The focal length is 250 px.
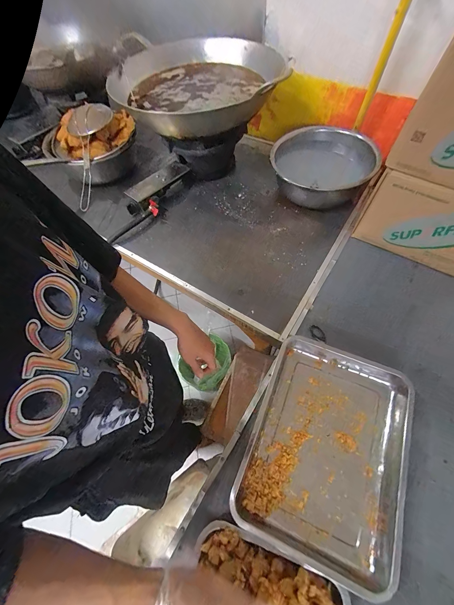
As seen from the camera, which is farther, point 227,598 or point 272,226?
point 272,226

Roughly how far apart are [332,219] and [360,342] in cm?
43.4

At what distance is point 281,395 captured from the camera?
595mm

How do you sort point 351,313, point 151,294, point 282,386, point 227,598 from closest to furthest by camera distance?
point 227,598 < point 151,294 < point 282,386 < point 351,313

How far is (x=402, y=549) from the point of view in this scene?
0.457 metres

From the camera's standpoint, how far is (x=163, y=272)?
78.4cm

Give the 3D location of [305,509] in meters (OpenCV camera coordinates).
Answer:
(0.153, 0.402, 0.493)

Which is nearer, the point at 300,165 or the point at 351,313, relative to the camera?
the point at 351,313

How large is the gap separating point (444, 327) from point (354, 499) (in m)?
0.494

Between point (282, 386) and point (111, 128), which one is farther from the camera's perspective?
point (111, 128)

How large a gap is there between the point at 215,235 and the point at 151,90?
542 millimetres

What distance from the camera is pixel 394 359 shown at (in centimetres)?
61.6

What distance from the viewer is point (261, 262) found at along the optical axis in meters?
0.802

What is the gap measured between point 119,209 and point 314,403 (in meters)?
0.965

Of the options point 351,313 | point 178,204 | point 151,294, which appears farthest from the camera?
point 178,204

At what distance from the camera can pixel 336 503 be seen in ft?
1.628

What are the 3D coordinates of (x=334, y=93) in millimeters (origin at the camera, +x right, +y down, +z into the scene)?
(397, -770, 935)

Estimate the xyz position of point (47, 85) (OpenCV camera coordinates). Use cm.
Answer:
(-73.8, -89.1, 104.0)

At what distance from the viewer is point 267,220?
868mm

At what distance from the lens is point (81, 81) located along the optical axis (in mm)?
1038

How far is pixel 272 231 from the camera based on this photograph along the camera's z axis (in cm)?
84.3

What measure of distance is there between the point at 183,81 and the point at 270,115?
0.416 meters

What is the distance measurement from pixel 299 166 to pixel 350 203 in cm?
31.0
